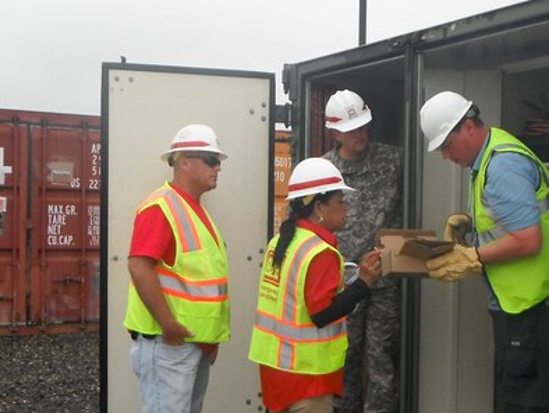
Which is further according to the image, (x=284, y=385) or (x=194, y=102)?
(x=194, y=102)

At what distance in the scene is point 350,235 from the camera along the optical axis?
4324 mm

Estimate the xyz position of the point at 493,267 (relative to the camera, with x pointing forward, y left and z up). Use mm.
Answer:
(3265, -883, -243)

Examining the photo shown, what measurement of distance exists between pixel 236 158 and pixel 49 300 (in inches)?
218

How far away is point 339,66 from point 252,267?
1.14m

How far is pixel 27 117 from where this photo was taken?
30.0ft

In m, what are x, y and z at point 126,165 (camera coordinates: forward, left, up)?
(4.21, 0.73, 0.20)

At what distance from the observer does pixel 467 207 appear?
4111mm

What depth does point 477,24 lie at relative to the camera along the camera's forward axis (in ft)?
11.2

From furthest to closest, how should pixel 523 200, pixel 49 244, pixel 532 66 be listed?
pixel 49 244
pixel 532 66
pixel 523 200

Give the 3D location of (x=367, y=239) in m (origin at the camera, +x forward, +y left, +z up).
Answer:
(4.27, -0.48, -0.17)

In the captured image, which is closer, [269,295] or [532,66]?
[269,295]

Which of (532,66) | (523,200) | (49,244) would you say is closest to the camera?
(523,200)

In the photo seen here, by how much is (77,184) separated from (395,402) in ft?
20.0

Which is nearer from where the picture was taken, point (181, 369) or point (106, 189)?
point (181, 369)

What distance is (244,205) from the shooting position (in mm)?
4329

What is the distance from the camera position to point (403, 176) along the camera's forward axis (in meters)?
4.25

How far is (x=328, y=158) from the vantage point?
439cm

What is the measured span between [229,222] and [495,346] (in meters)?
1.48

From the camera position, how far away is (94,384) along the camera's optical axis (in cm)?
716

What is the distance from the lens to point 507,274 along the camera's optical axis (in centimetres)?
323

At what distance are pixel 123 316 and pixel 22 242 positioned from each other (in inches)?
207

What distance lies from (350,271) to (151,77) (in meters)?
1.39
